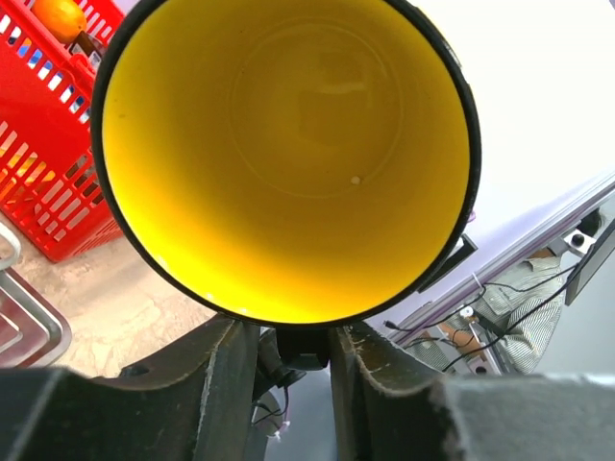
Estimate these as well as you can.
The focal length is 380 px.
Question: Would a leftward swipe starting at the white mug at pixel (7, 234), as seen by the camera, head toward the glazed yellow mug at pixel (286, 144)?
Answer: No

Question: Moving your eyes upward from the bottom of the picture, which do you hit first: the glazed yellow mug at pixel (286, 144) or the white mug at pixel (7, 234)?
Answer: The white mug

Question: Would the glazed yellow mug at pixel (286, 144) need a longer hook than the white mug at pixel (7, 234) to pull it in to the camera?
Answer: No

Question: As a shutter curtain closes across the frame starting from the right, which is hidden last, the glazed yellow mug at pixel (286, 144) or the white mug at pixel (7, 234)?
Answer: The white mug

